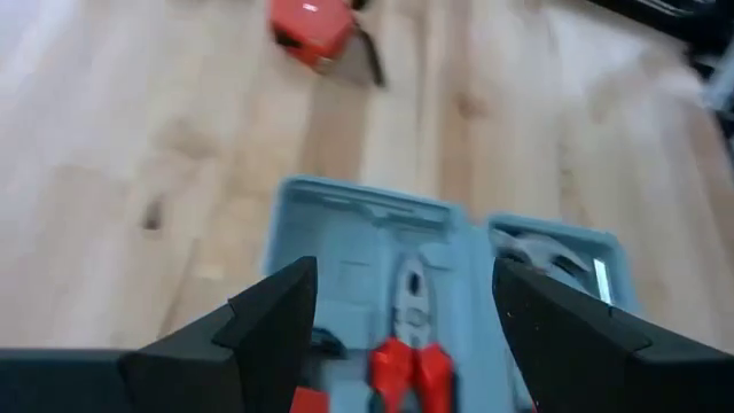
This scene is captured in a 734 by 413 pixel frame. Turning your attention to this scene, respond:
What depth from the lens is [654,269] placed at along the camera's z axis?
308mm

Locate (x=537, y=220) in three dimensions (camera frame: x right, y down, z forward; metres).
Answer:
(0.118, 0.008, 0.260)

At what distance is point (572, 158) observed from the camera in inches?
12.89

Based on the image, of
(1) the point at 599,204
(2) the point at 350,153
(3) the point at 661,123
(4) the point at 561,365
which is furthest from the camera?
(3) the point at 661,123

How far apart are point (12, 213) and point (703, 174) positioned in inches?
22.08

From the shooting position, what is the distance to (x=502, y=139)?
31.0 cm

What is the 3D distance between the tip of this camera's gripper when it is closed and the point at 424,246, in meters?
0.122

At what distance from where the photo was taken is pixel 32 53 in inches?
8.47

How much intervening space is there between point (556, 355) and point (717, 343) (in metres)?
0.339

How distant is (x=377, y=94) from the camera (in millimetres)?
286

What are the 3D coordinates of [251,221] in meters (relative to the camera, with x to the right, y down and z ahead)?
(-0.070, 0.007, 0.220)

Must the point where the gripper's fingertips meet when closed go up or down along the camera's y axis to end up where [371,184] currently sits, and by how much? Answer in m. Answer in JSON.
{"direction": "up", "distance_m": 0.037}

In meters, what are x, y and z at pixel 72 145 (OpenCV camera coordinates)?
(-0.165, -0.036, 0.204)

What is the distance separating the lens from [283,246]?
0.213 m

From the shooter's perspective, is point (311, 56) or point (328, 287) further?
point (311, 56)

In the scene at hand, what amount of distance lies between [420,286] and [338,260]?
0.164 feet

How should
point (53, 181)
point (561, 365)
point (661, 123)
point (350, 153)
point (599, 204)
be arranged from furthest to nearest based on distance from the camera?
point (661, 123), point (599, 204), point (350, 153), point (53, 181), point (561, 365)

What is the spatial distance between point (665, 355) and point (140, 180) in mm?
235

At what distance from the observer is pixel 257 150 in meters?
0.237

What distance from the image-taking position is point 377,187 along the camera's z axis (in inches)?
10.02

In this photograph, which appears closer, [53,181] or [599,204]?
[53,181]

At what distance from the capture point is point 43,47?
0.219 meters

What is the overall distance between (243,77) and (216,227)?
0.359 feet

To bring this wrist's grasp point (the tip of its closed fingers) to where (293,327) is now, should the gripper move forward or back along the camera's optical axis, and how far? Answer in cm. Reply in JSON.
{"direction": "back", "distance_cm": 2.5}

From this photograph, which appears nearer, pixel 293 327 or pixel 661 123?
pixel 293 327

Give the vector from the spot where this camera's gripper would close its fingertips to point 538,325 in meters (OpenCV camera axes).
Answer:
(0.027, 0.006, -0.028)
